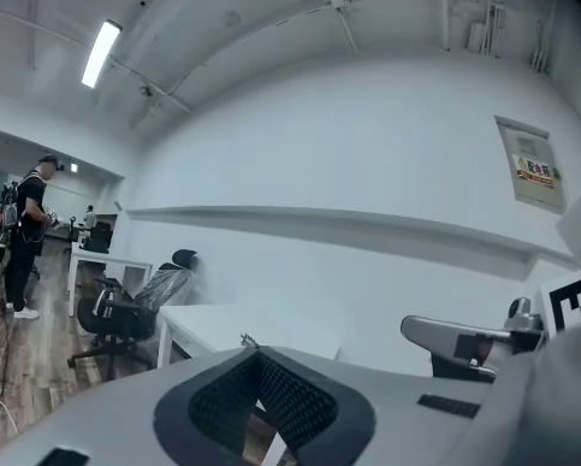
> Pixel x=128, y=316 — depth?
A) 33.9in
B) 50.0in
A)
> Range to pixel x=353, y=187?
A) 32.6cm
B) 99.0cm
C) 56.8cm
B)
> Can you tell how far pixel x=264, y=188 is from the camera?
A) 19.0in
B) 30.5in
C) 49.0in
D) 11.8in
C)
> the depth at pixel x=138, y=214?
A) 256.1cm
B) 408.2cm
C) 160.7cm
A)
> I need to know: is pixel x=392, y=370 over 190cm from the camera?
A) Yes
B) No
B)
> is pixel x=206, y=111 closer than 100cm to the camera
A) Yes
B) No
B)
